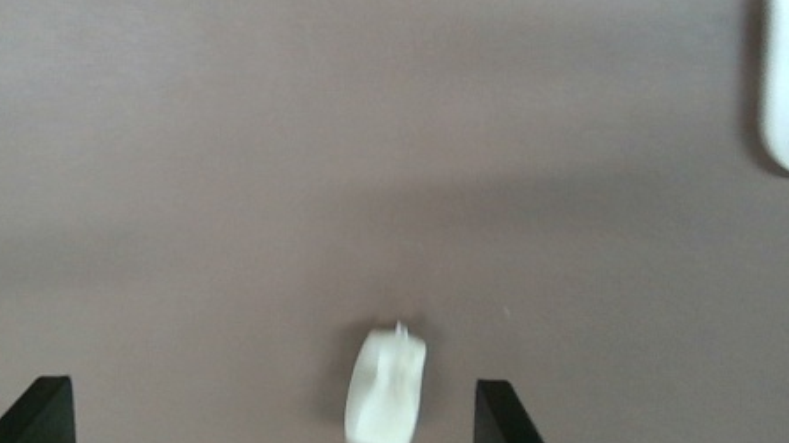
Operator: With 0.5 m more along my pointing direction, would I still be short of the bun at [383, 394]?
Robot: No
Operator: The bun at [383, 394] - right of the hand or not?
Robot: Yes
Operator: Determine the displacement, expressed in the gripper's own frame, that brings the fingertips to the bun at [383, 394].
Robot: Right: 0.047 m; down: 0.082 m; forward: 0.199 m
